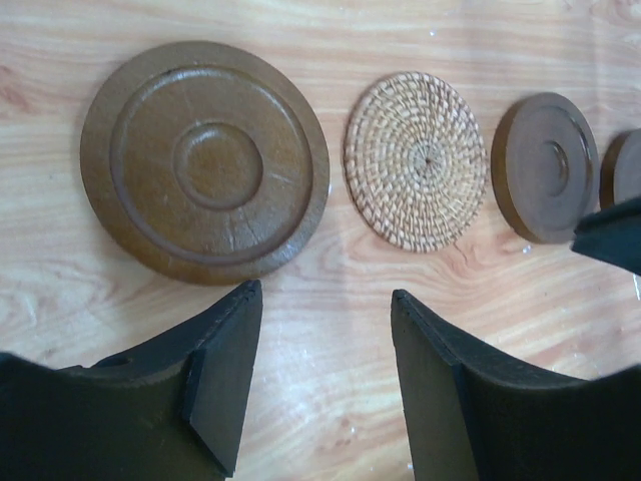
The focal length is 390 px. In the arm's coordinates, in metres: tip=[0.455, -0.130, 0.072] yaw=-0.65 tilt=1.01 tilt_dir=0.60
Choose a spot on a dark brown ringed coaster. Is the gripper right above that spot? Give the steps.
Dark brown ringed coaster: at (622, 164)
Spot straight below the gripper: (277, 285)
Offset right in the image ≈ 0.296 m
Offset up in the image ≈ 0.100 m
Image right, in the arm's axes = (cos(yaw), sin(yaw)) = (cos(-0.65), sin(-0.65)) = (0.796, -0.605)
Image up, in the arm's axes = (-sin(yaw), cos(yaw)) = (0.605, 0.796)
Move = offset right × image right + offset up × image up = 0.296 × (0.796, -0.605) + 0.100 × (0.605, 0.796) = (0.296, -0.099) m
New position = tip + move = (0.455, -0.130) + (0.296, -0.099) = (0.751, -0.229) m
Length of the move = √(0.296² + (-0.099)²) = 0.312 m
Lined up (within 0.02 m)? 0.312 ≥ 0.02, so no
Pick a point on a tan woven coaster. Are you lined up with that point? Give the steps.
Tan woven coaster: at (417, 164)
Spot straight below the gripper: (277, 285)
Offset right in the image ≈ 0.083 m
Offset up in the image ≈ 0.072 m
Image right, in the arm's axes = (cos(yaw), sin(yaw)) = (cos(-0.65), sin(-0.65)) = (0.796, -0.605)
Image up, in the arm's axes = (-sin(yaw), cos(yaw)) = (0.605, 0.796)
Move = offset right × image right + offset up × image up = 0.083 × (0.796, -0.605) + 0.072 × (0.605, 0.796) = (0.110, 0.007) m
New position = tip + move = (0.455, -0.130) + (0.110, 0.007) = (0.565, -0.123) m
Length of the move = √(0.110² + 0.007²) = 0.110 m
Lined up (within 0.02 m)? 0.110 ≥ 0.02, so no
